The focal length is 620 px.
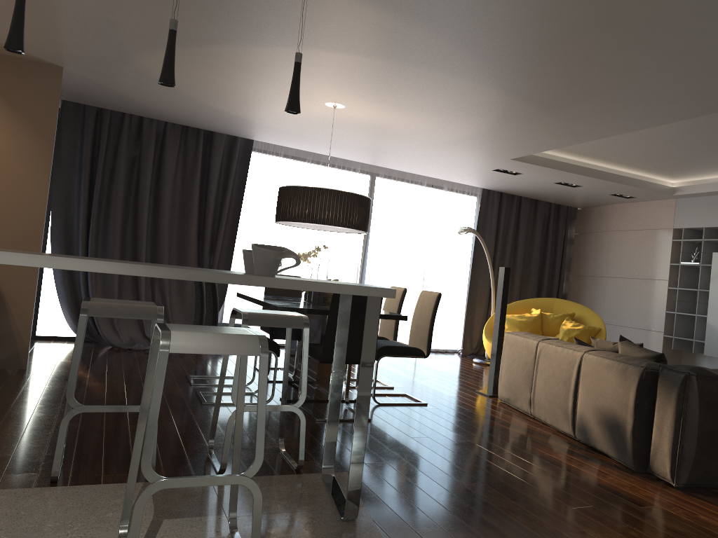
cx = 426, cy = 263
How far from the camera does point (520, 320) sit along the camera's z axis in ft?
25.6

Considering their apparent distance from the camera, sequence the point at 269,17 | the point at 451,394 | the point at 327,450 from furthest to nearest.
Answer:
the point at 451,394 > the point at 269,17 > the point at 327,450

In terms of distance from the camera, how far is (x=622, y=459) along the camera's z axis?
3.92m

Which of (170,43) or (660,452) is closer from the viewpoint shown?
(170,43)

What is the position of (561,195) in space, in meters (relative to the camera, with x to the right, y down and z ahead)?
(1.98, -0.98, 9.01)

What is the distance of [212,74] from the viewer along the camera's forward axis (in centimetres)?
488

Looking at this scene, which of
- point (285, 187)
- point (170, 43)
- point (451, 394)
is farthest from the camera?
point (451, 394)

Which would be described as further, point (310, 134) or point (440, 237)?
point (440, 237)

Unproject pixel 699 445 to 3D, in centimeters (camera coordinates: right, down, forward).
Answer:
(156, 105, 354)

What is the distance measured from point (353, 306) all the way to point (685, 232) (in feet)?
18.0

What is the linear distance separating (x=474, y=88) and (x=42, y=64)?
3532 millimetres

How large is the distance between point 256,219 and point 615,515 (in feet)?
19.6

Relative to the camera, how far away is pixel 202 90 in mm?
5351

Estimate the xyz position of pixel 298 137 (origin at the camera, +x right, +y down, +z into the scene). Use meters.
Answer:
(-1.43, -1.40, 6.89)

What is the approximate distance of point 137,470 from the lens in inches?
88.8

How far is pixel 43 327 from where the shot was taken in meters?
6.67

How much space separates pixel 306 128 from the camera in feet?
21.0

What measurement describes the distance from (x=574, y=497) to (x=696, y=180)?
5804 mm

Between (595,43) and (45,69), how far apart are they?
436 centimetres

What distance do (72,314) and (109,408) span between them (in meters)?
4.51

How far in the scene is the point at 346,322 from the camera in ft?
10.5

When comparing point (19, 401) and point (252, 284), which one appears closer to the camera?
point (252, 284)

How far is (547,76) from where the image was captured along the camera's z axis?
4.14 meters
